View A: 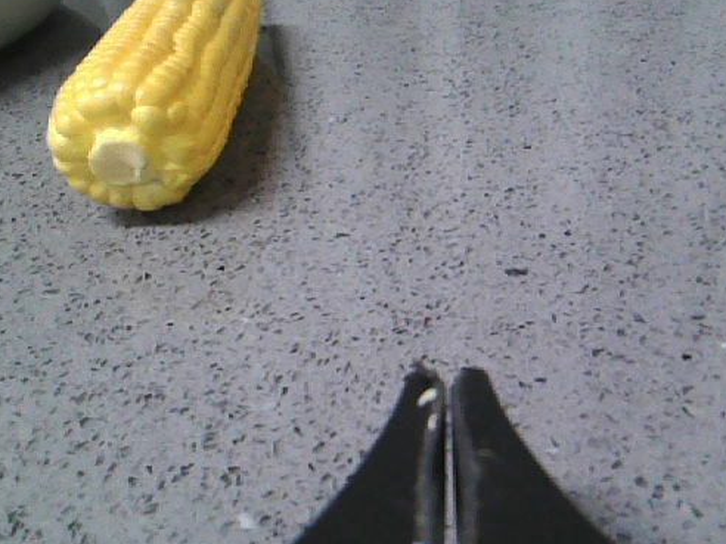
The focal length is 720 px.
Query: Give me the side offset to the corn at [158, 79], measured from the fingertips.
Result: Left 3.2 inches.
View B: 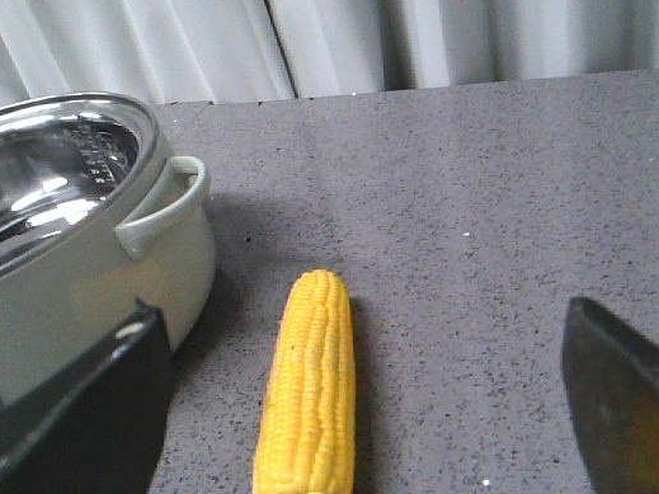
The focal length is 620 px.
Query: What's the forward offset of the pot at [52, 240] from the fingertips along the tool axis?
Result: 7.6 inches.
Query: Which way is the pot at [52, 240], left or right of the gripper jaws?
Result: Left.
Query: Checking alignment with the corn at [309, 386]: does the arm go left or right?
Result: Left.
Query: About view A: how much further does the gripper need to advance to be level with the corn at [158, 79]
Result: 4.5 inches.
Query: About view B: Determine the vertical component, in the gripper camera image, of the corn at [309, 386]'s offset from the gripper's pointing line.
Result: Down 5.7 inches.
